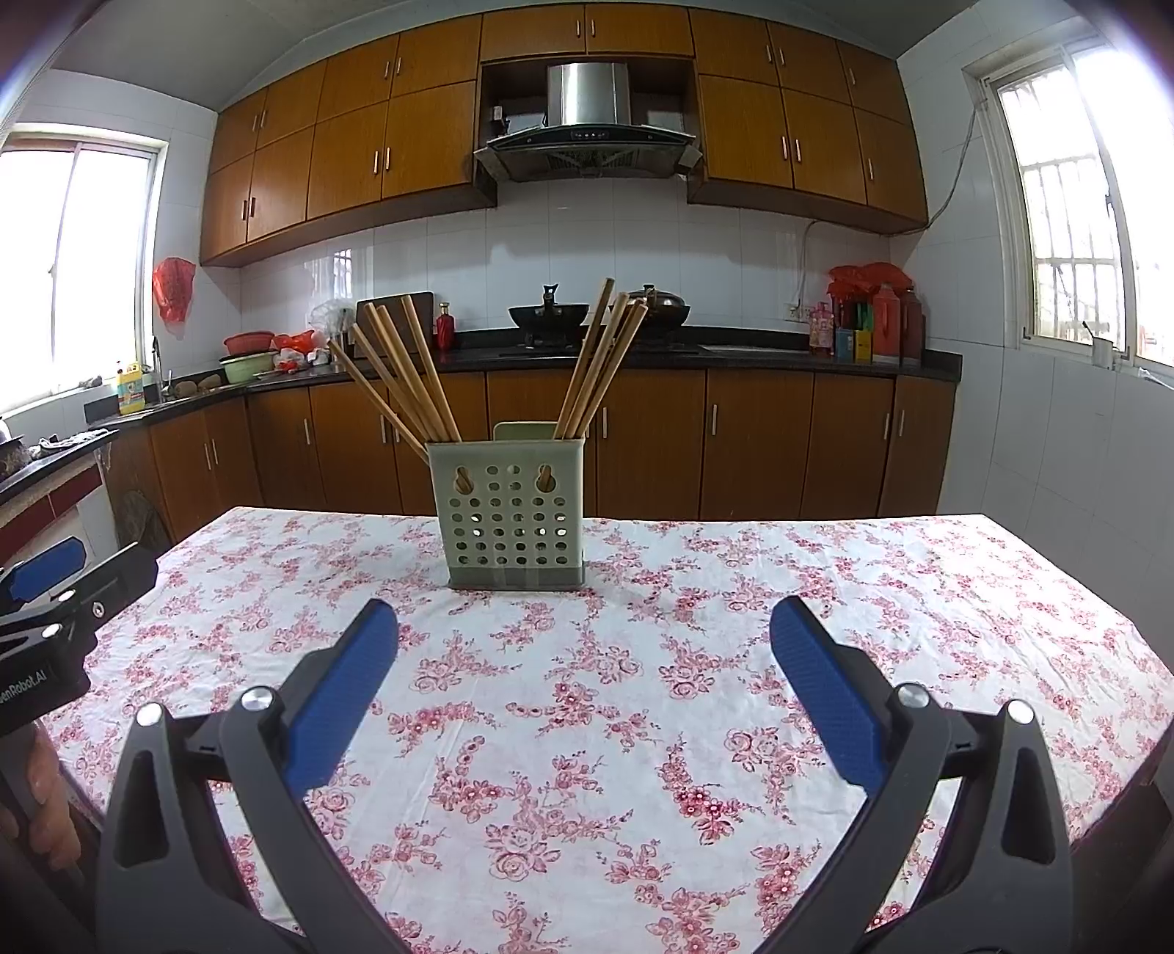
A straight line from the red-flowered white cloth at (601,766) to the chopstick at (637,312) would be 11.5 in long.
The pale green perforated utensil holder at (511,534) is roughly 5.0 in across.
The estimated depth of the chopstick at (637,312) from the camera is 11.8 in.
